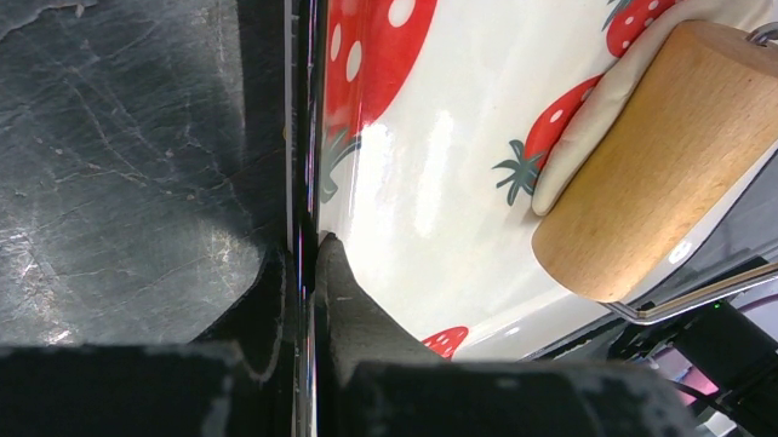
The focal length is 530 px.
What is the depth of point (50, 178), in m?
0.105
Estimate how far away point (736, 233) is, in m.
0.411
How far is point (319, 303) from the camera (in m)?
0.098
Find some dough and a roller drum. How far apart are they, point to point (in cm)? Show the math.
Dough: at (630, 74), depth ≈ 16.6 cm
Roller drum: at (678, 160), depth ≈ 16.0 cm
Offset across the image ≈ 3.0 cm
Depth offset = 16.6 - 16.0 = 0.6 cm
Total distance = √(offset across the image² + depth offset²) = √(3.0² + 0.6²) = 3.1 cm
